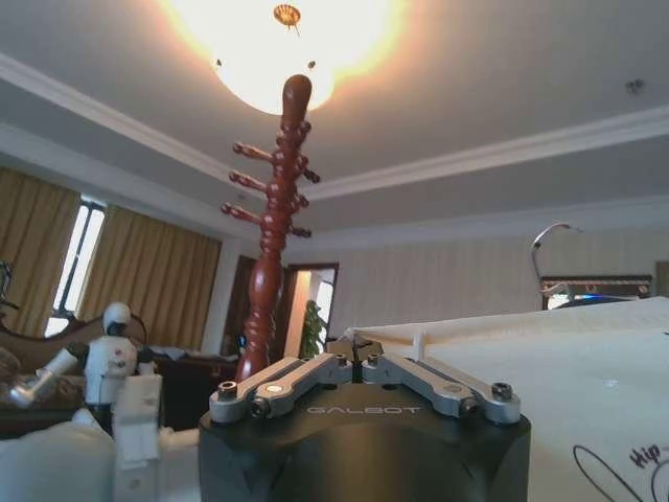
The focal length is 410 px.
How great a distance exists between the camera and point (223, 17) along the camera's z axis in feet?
6.900

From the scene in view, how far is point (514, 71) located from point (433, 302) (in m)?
2.417

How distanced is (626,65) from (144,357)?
3.227 metres

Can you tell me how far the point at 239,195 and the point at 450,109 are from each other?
2.448 m

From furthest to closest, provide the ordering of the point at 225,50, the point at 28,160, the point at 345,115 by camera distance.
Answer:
the point at 28,160 → the point at 345,115 → the point at 225,50

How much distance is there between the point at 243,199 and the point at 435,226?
2.079 m

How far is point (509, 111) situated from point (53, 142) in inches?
149.19

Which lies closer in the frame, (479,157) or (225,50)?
(225,50)

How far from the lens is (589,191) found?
311.6cm

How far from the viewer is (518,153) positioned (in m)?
2.848

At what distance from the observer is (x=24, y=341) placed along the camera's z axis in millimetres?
3697

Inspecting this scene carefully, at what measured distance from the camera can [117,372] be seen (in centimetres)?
240.0

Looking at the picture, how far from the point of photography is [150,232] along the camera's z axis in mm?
4976

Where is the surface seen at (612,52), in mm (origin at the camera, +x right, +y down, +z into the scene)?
(1379, -979, 1971)

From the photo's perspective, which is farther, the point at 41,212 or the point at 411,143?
the point at 41,212

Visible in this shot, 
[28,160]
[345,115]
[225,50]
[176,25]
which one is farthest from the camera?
[28,160]

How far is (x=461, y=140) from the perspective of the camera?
9.707ft

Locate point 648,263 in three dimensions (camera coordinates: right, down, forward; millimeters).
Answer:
(2375, 70, 3005)

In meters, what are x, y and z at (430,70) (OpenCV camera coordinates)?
(0.570, -1.034, 2.295)

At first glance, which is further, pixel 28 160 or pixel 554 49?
pixel 28 160

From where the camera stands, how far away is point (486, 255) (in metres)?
3.860

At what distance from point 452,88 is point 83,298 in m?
4.189

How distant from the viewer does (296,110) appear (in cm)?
112.1
